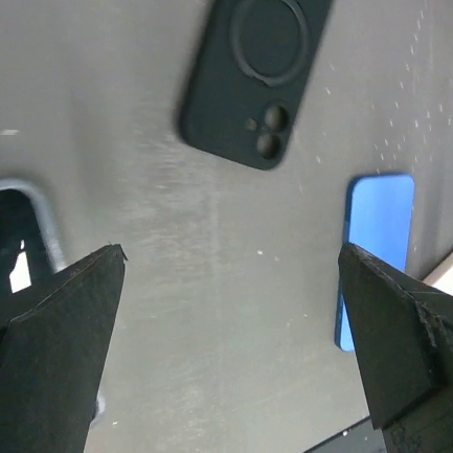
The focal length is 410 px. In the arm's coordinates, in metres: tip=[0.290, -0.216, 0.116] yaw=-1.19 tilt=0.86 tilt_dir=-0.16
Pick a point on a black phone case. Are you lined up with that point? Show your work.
Black phone case: at (271, 5)
Spot straight below the gripper: (141, 211)
Gap right in the picture ≈ 0.078 m
Gap up in the picture ≈ 0.119 m
Picture right, in the arm's axes = (cos(yaw), sin(yaw)) = (cos(-1.19), sin(-1.19)) = (0.372, -0.928)
Picture up, in the arm's axes = (-sin(yaw), cos(yaw)) = (0.928, 0.372)
Move = gap right × picture right + gap up × picture up = 0.078 × (0.372, -0.928) + 0.119 × (0.928, 0.372) = (0.139, -0.028) m
Target = tip + move = (0.290, -0.216) + (0.139, -0.028) = (0.429, -0.244) m
Length of the move = √(0.139² + (-0.028)²) = 0.142 m
Lined up (within 0.02 m)? 0.142 ≥ 0.02, so no
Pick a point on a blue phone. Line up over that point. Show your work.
Blue phone: at (379, 212)
Spot straight below the gripper: (141, 211)
Gap right in the picture ≈ 0.192 m
Gap up in the picture ≈ -0.018 m
Picture right, in the arm's axes = (cos(yaw), sin(yaw)) = (cos(-1.19), sin(-1.19)) = (0.372, -0.928)
Picture up, in the arm's axes = (-sin(yaw), cos(yaw)) = (0.928, 0.372)
Move = gap right × picture right + gap up × picture up = 0.192 × (0.372, -0.928) + (-0.018) × (0.928, 0.372) = (0.055, -0.185) m
Target = tip + move = (0.290, -0.216) + (0.055, -0.185) = (0.345, -0.401) m
Length of the move = √(0.055² + (-0.185)²) = 0.193 m
Lined up before moving (within 0.02 m)? 0.193 ≥ 0.02, so no
